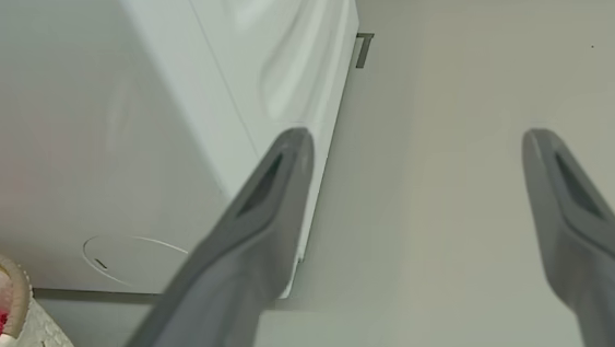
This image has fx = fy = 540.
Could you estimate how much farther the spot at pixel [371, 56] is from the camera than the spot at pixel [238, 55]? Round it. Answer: 36 cm.
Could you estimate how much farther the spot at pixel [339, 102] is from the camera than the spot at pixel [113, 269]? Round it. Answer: 17 cm.
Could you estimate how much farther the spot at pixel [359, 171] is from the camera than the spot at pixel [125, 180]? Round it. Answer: 23 cm.
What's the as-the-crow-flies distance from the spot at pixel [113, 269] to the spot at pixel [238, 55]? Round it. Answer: 23 cm.
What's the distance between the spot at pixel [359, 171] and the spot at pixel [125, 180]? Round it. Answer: 30 cm.
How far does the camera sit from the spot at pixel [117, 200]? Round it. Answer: 41 cm.
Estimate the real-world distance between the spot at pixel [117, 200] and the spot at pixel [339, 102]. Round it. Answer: 33 cm.
